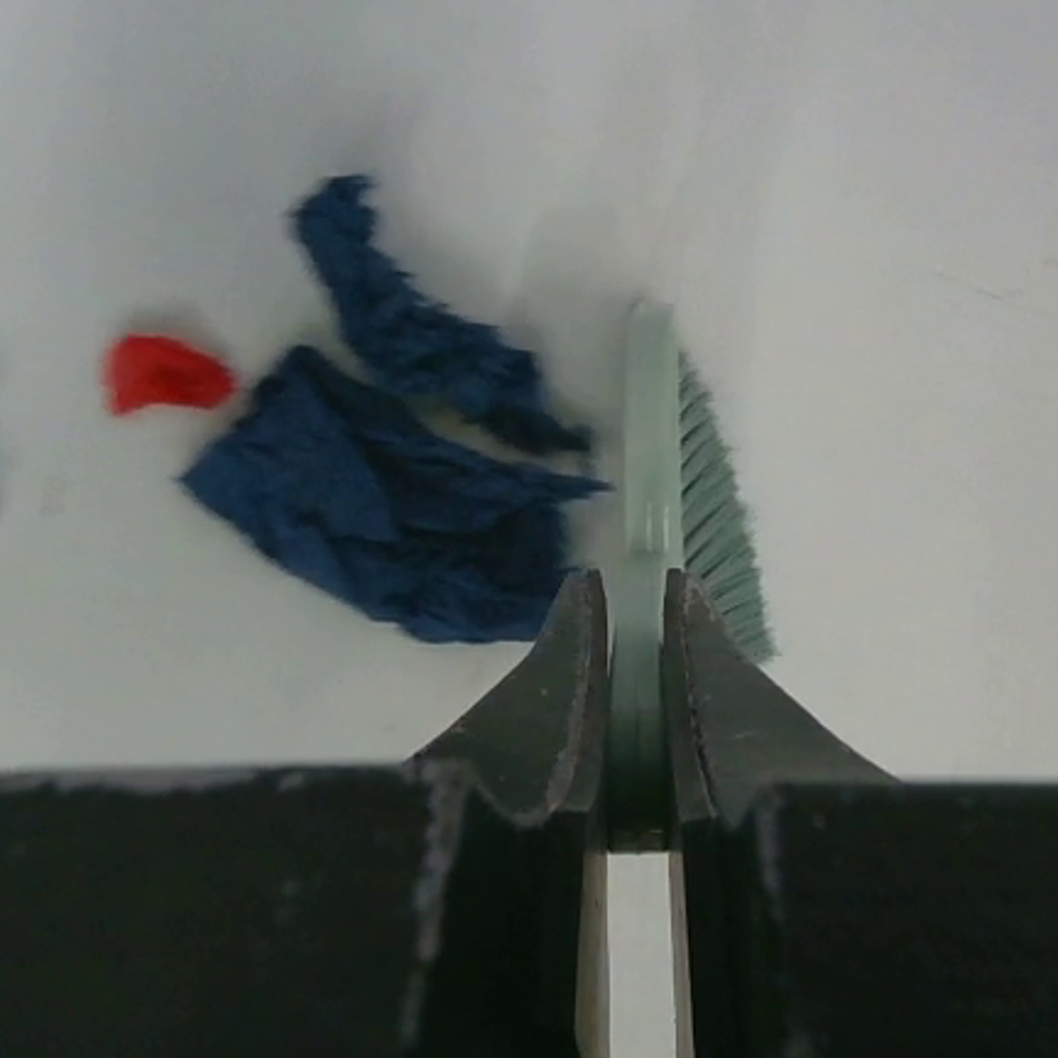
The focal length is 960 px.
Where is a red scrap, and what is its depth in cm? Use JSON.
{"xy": [150, 371], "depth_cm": 27.1}
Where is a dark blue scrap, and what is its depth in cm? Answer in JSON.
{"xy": [432, 535], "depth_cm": 28.0}
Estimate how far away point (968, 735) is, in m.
0.317
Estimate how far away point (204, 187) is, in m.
0.275
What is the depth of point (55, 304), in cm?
26.8
